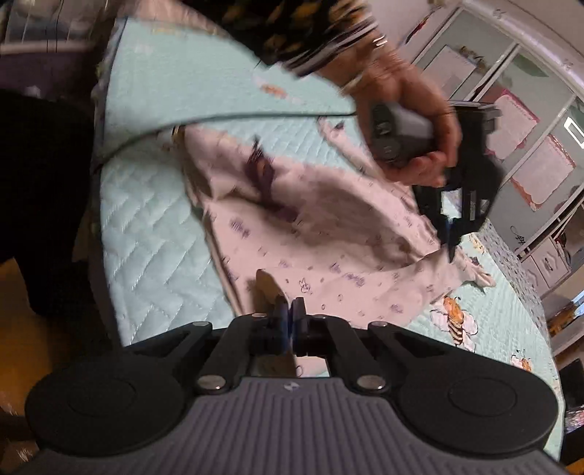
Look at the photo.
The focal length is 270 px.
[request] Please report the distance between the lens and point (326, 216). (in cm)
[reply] 27.4
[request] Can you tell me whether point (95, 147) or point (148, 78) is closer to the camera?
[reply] point (95, 147)
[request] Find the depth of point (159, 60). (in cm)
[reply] 35.8
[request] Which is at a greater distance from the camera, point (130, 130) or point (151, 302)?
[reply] point (130, 130)
